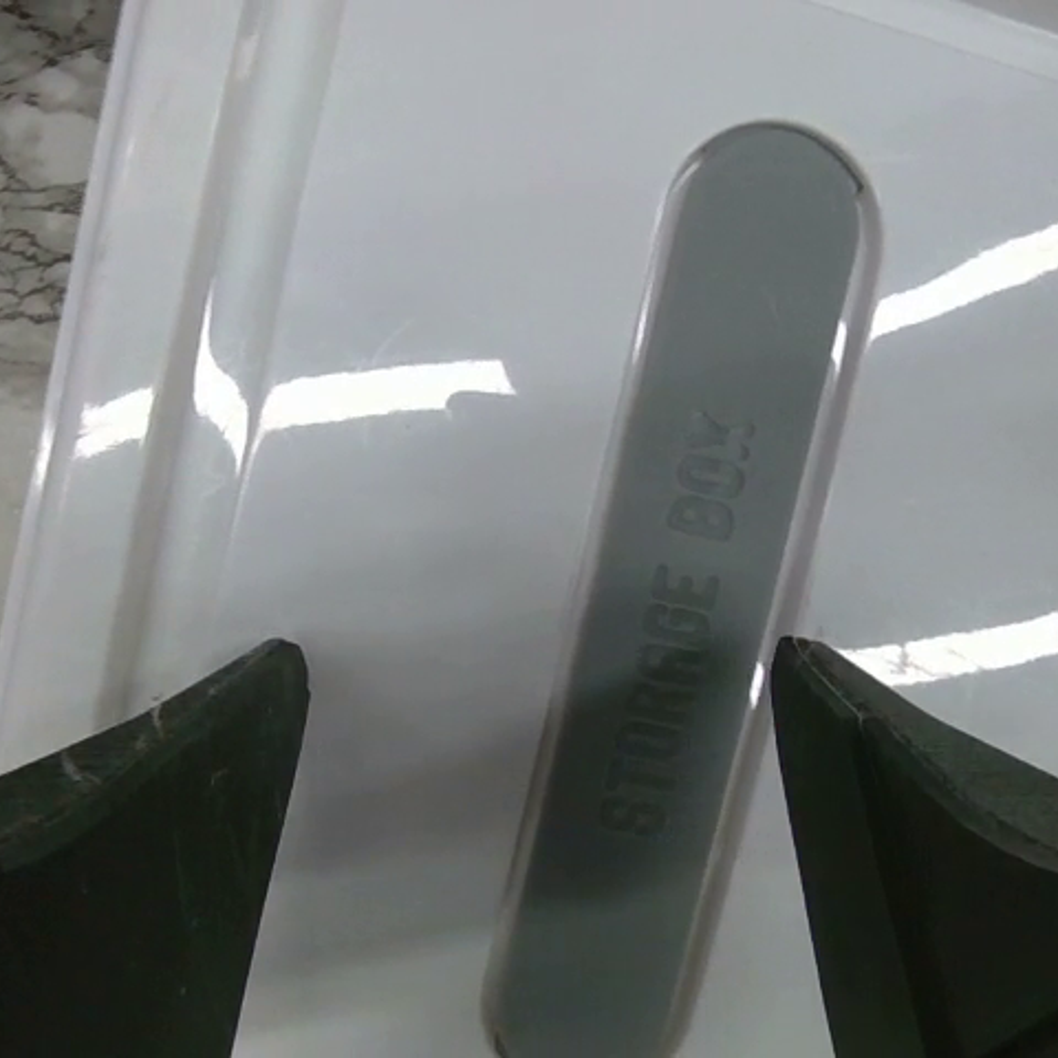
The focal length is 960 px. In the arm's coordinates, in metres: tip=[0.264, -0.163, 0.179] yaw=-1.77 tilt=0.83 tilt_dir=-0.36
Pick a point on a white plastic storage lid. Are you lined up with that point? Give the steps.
White plastic storage lid: pixel (642, 329)
Spot straight below the gripper: (535, 650)
Gap right in the picture ≈ 0.017 m
Gap up in the picture ≈ 0.053 m
Picture right, in the arm's axes = (cos(yaw), sin(yaw)) = (cos(-1.77), sin(-1.77)) = (-0.198, -0.980)
Picture up, in the arm's axes = (-sin(yaw), cos(yaw)) = (0.980, -0.198)
Move = gap right × picture right + gap up × picture up = 0.017 × (-0.198, -0.980) + 0.053 × (0.980, -0.198) = (0.049, -0.027) m
New position = tip + move = (0.264, -0.163) + (0.049, -0.027) = (0.313, -0.190) m
Distance to move = √(0.049² + (-0.027)²) = 0.056 m
Lined up (within 0.02 m)? 0.056 ≥ 0.02, so no
